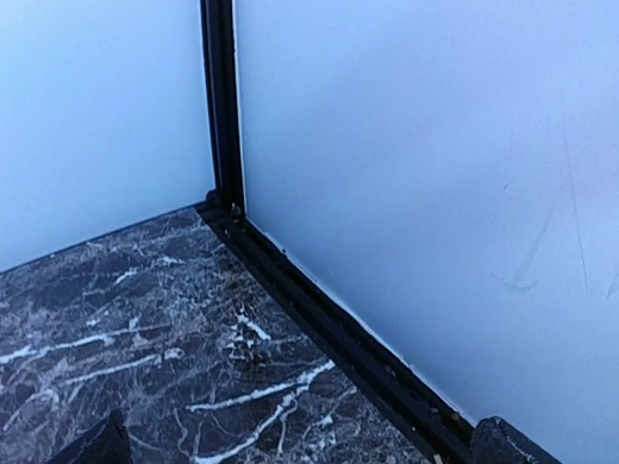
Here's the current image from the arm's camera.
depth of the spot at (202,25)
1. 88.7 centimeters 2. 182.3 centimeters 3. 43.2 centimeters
3. 43.2 centimeters
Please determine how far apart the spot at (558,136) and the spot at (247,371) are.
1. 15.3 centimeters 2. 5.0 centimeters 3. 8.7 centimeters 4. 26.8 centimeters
4. 26.8 centimeters
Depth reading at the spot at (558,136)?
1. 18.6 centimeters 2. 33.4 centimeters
1. 18.6 centimeters
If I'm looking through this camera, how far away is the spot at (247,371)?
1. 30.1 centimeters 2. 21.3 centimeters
1. 30.1 centimeters
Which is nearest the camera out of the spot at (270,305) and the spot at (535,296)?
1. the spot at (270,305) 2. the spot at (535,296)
2. the spot at (535,296)
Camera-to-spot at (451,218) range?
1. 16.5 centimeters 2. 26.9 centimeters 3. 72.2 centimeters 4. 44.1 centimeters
2. 26.9 centimeters
